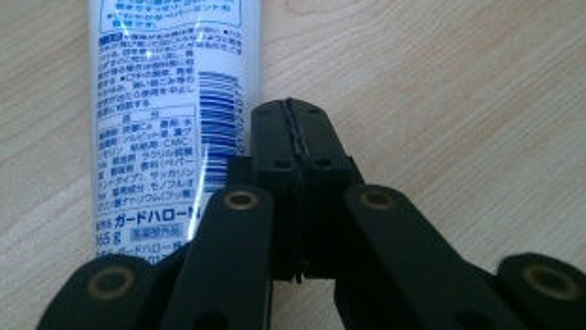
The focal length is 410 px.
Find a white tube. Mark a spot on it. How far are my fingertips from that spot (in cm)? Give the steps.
Where the fingertips would meet: at (277, 118), depth ≈ 11.2 cm
White tube: at (166, 74), depth ≈ 11.4 cm
Ahead = object depth − fingertip depth = 11.4 − 11.2 = 0.2 cm
Right of the fingertips ≈ -3.1 cm
Down from the fingertips ≈ -1.2 cm
Distance = √(ahead² + right² + down²) = √(0.2² + (-3.1)² + (-1.2)²) = 3.3 cm
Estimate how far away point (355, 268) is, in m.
0.069
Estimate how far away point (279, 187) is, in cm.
7.9
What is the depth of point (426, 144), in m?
0.133
